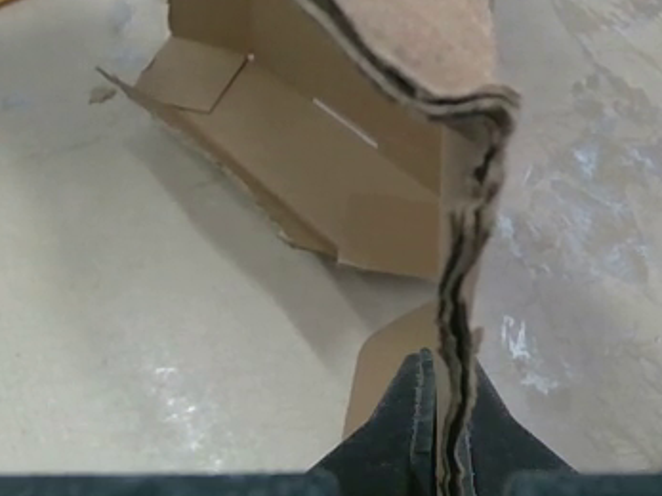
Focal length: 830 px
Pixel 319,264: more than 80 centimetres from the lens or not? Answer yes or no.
no
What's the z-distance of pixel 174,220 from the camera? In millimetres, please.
It's about 462 millimetres away.
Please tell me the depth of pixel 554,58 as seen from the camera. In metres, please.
It's 0.530 metres away.
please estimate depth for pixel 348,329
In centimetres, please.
Roughly 41.7 centimetres from the viewpoint.
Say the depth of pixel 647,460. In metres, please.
The depth is 0.368 metres.
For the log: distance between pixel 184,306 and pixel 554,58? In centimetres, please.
Estimated: 28.6 centimetres.
